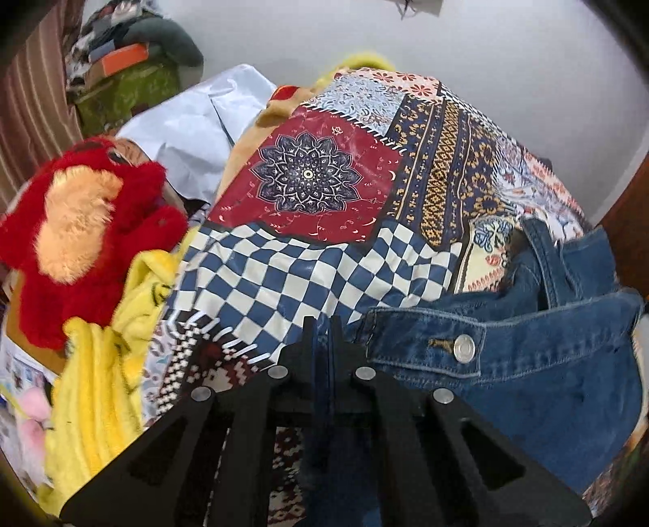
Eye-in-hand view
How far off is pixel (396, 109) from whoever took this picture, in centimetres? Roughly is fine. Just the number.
33
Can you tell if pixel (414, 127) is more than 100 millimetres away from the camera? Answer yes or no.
Yes
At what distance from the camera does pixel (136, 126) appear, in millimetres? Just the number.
341
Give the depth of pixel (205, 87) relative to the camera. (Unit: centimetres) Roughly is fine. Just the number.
47
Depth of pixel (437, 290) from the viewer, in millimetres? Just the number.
181
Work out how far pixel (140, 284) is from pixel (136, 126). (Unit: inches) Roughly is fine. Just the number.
15
